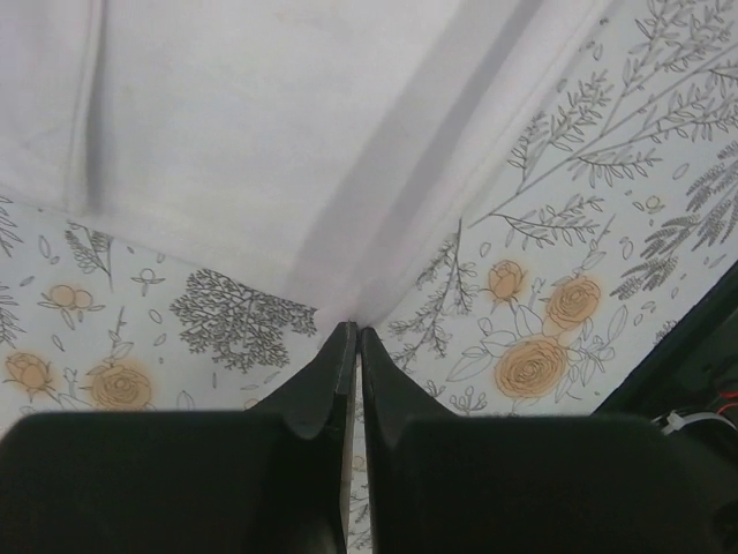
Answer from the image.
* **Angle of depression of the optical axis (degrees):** 63
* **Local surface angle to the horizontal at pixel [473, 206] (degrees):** 0
